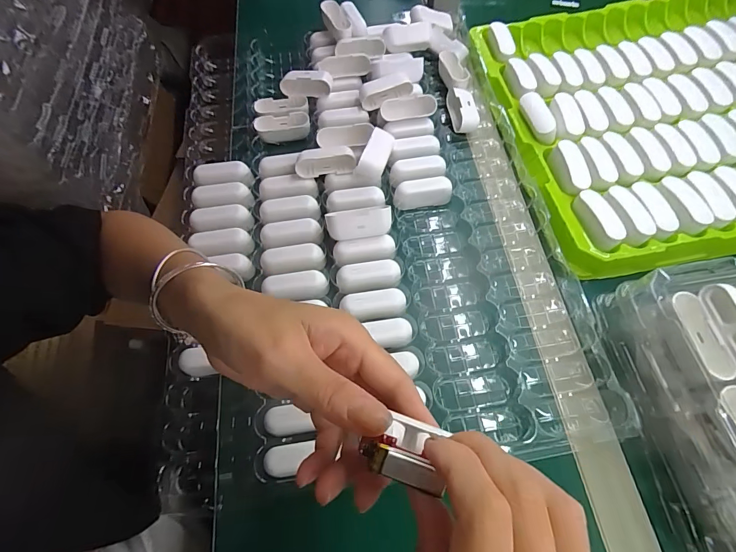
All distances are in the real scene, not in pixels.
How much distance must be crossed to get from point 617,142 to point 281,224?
1.268 ft

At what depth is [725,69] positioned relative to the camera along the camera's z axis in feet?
1.503

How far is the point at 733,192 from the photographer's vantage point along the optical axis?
15.18 inches

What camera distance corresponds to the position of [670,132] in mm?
428

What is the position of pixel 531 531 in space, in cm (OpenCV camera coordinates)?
(5.2, 8.1, 11.8)

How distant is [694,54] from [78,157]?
982 mm

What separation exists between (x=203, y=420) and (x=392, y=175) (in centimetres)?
31.0

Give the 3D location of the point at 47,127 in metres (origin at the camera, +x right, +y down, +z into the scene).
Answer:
(-0.523, -0.243, 0.613)

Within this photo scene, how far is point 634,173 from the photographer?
0.402 m

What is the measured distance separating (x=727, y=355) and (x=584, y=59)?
0.390m

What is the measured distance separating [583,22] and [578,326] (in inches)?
18.44

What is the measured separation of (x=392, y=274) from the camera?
1.203 feet

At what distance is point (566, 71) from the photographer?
0.468 m

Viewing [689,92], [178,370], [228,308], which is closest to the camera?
[228,308]

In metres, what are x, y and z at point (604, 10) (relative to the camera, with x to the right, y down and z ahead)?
(0.334, -0.376, 0.531)

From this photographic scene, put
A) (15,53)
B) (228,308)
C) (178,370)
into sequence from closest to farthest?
(228,308)
(178,370)
(15,53)

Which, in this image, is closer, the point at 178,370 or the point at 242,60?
the point at 178,370

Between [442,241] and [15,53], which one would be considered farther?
[15,53]

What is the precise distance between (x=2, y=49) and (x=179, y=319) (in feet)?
2.072

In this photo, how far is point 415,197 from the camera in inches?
16.20

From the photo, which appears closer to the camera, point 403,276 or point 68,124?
point 403,276

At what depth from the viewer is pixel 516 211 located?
1.372 ft

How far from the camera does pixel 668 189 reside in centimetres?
39.6
